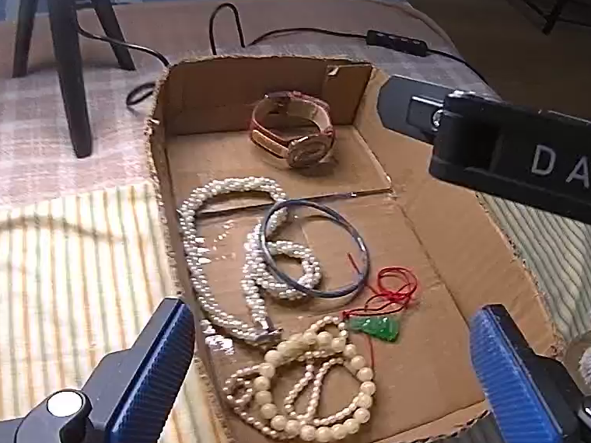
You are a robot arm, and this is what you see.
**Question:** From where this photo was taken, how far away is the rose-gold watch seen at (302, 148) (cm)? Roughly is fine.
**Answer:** around 33 centimeters

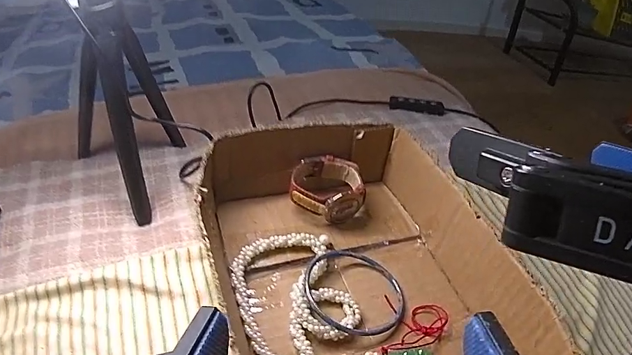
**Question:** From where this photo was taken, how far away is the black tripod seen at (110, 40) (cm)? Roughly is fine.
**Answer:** around 28 centimeters

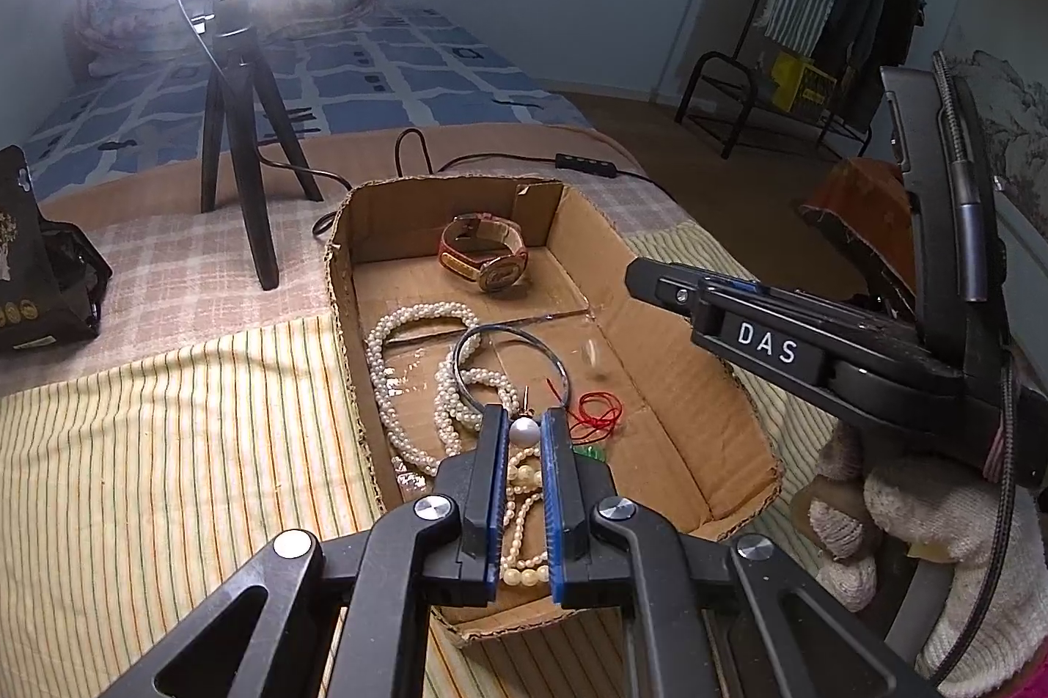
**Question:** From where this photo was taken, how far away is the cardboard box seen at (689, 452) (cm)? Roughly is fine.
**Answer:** around 24 centimeters

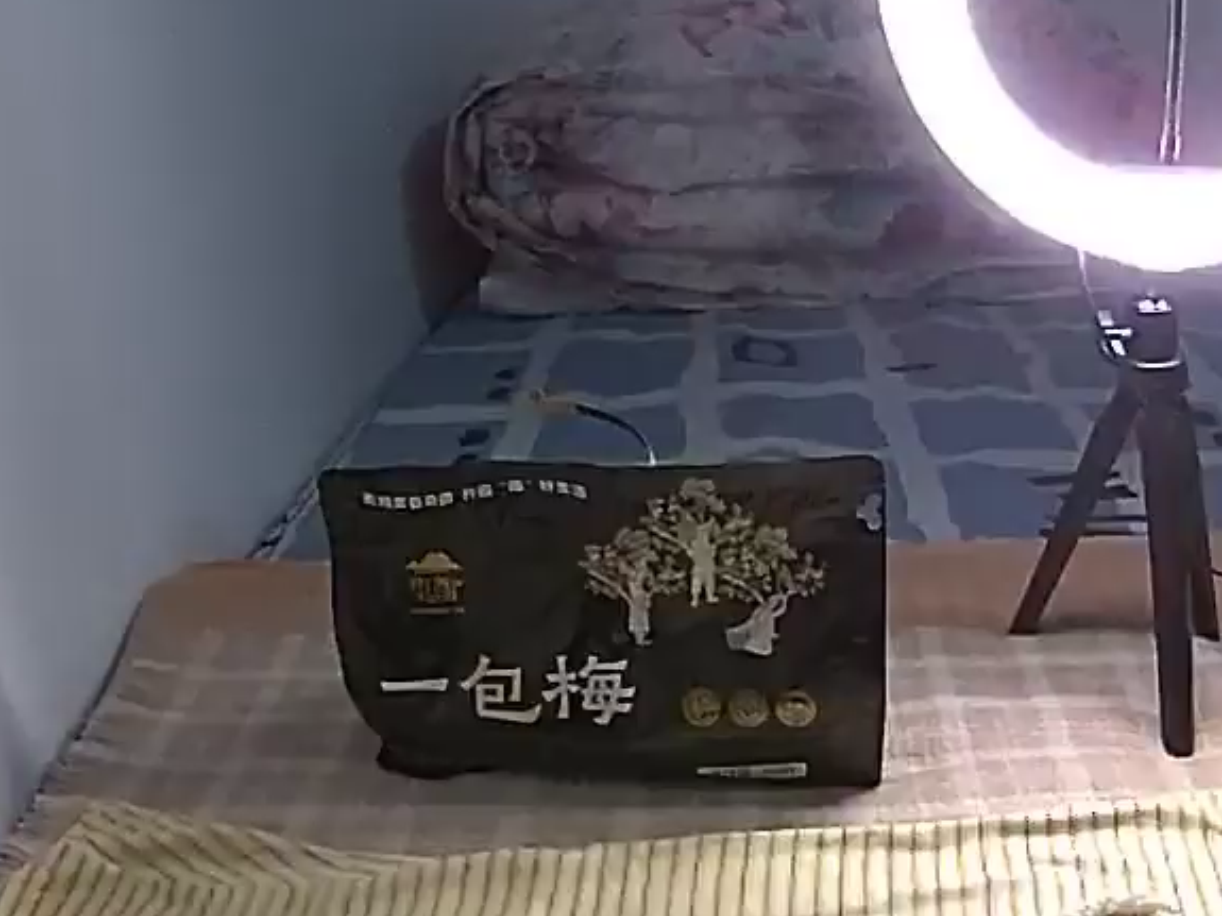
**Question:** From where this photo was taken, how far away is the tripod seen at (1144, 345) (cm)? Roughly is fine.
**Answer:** around 57 centimeters

